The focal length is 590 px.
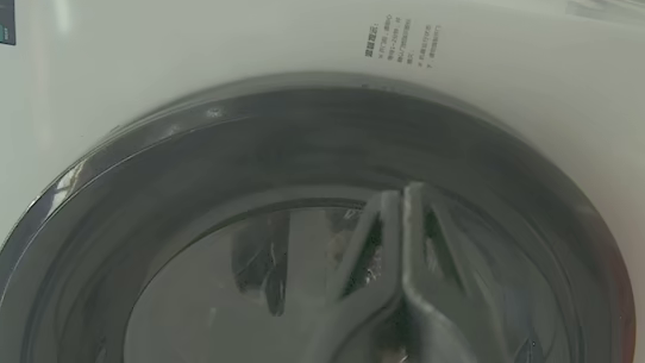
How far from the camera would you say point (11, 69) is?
1.206ft

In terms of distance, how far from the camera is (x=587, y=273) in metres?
0.379

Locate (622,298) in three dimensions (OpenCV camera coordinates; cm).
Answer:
(21.0, 8.2, 39.2)

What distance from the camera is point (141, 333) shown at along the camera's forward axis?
0.452 metres

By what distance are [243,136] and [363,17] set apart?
0.098 meters

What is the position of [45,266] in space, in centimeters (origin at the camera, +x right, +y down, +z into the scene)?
(-17.0, 5.2, 38.9)

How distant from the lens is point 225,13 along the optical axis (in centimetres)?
33.9

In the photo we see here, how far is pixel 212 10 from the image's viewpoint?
338mm

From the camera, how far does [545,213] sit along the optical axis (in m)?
0.351

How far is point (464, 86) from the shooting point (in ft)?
1.169

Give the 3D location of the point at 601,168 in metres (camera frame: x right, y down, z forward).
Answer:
(0.192, -0.009, 0.384)

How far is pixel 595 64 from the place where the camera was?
35.3cm

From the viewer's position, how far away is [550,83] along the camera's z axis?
35.7 cm
